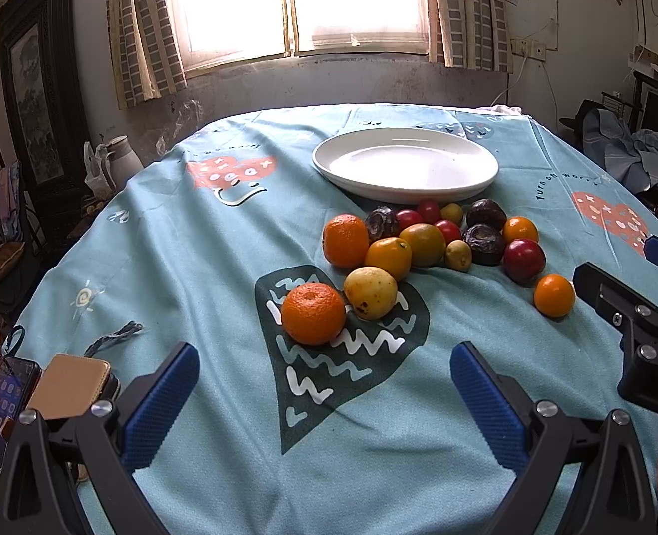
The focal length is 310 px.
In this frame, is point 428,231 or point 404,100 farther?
point 404,100

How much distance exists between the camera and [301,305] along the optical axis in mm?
202

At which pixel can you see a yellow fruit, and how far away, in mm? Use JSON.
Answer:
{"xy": [370, 292], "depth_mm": 212}

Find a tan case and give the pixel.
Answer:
(72, 386)

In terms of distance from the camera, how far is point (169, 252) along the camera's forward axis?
0.290 m

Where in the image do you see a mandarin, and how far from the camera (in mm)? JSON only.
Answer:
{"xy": [313, 314], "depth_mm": 199}

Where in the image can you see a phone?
[0, 408]

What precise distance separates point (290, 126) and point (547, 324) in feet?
1.977

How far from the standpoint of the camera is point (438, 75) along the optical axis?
1017 millimetres

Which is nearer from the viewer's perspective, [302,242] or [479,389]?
[479,389]

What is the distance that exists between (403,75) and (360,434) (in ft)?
4.139

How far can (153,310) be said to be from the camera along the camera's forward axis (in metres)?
0.242

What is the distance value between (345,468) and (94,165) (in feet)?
4.265

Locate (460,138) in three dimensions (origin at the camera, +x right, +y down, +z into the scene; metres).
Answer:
(0.214, -0.206, 0.433)

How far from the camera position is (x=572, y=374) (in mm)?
161

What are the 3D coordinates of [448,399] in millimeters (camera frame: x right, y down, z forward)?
(73, 82, 167)

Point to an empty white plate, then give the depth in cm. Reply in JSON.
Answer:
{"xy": [406, 164], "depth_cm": 42.1}

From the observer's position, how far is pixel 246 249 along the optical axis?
0.298 metres

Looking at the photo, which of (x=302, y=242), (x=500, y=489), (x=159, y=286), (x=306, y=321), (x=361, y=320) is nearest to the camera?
(x=500, y=489)

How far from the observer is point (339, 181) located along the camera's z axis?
1.114ft

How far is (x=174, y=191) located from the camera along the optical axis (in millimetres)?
396

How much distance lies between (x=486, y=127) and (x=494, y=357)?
1.700 feet
